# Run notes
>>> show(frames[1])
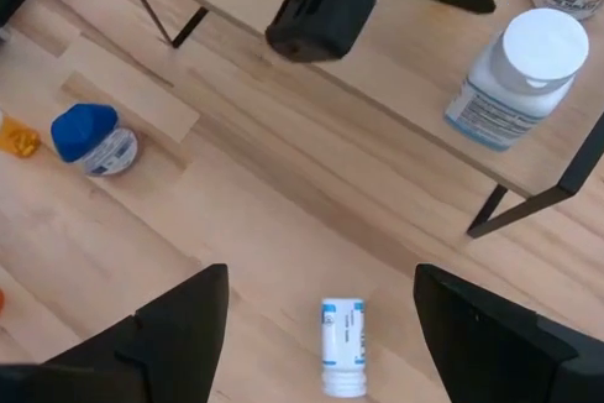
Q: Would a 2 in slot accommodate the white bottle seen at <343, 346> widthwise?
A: Yes.
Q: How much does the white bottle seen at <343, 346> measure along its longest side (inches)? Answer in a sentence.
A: I'd guess 3.3 in.
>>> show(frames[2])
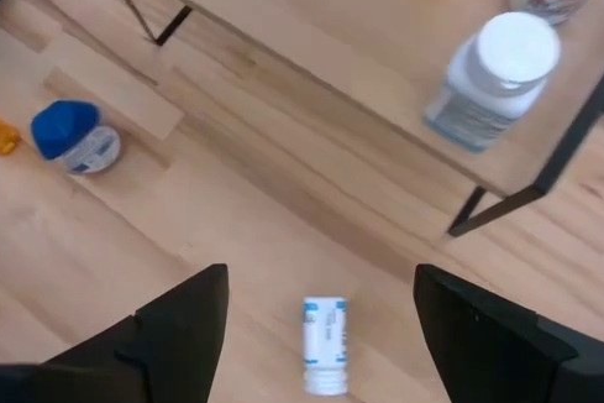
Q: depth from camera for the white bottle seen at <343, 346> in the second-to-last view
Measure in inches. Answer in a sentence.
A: The camera is 13.5 in from the white bottle seen at <343, 346> in the second-to-last view.
